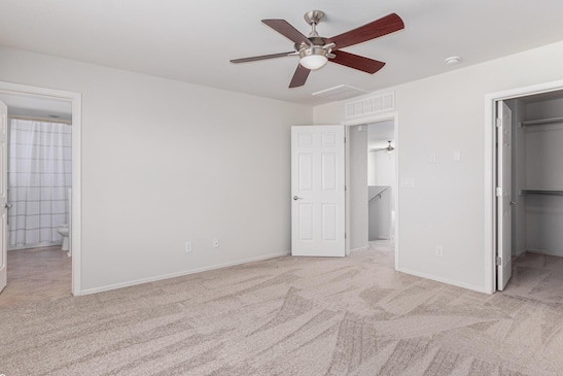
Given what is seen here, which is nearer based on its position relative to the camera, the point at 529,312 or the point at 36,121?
the point at 529,312

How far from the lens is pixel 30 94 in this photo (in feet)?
9.78

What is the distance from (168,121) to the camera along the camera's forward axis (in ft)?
12.6

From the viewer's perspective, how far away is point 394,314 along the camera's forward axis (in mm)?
2941

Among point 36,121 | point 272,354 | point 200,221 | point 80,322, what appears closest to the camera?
point 272,354

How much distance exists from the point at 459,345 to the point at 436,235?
1.69 metres

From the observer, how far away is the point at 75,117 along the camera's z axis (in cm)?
322

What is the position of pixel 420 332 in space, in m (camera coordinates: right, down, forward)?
(1.06, 1.11, 2.62)

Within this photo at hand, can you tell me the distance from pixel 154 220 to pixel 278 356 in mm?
2251

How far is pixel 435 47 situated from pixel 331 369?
282cm

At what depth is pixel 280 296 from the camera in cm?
333

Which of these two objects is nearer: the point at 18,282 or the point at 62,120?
the point at 18,282

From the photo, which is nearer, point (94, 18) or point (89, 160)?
point (94, 18)

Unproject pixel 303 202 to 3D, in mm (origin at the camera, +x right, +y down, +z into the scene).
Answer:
(322, 218, 5052)

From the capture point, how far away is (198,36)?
106 inches

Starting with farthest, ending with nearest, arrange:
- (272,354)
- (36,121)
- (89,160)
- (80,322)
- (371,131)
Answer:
(371,131)
(36,121)
(89,160)
(80,322)
(272,354)

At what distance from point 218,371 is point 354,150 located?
13.5 feet

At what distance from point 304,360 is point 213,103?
322cm

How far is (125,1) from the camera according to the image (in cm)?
213

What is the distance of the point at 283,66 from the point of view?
344 cm

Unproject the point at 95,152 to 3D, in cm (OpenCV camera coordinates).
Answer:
(-197, -37, 333)

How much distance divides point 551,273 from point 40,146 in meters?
7.88

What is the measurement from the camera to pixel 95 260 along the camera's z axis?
3362 mm
